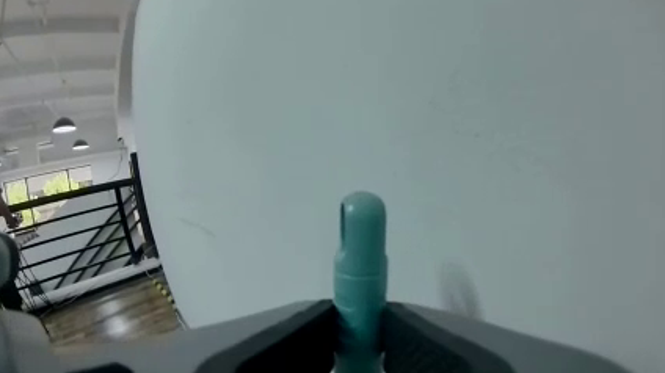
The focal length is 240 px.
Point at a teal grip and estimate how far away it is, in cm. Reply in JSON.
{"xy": [363, 262], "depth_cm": 9.4}
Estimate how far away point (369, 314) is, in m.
0.10
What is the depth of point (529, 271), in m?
0.10
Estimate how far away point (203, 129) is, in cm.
32.4
